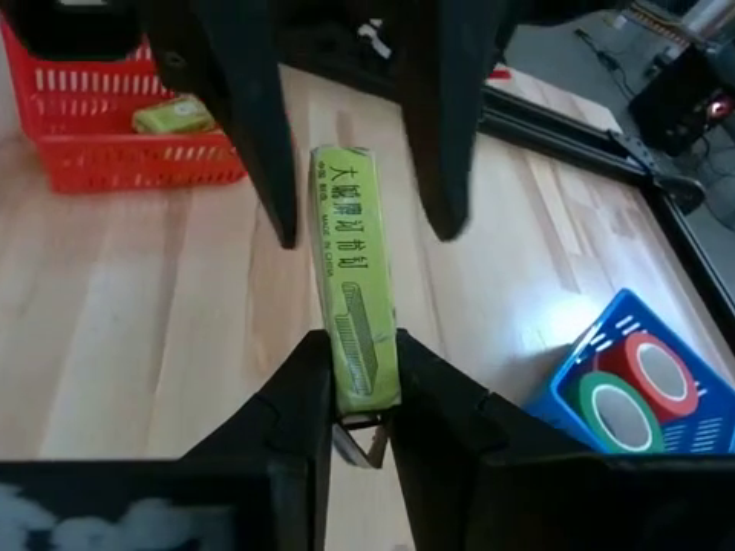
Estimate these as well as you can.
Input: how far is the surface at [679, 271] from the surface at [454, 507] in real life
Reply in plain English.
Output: Close to 0.612 m.
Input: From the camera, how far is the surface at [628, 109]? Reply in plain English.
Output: The depth is 3.634 m.
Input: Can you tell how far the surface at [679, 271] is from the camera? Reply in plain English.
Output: Roughly 0.582 m from the viewpoint.
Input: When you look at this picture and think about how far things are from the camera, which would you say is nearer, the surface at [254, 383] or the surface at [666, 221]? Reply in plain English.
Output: The surface at [254, 383] is closer to the camera.
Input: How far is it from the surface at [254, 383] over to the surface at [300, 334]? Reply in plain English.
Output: It's about 0.046 m.
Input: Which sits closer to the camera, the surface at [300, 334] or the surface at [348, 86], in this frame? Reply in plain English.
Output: The surface at [300, 334], I think.
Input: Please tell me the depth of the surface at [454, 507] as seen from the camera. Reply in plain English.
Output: Around 0.069 m.
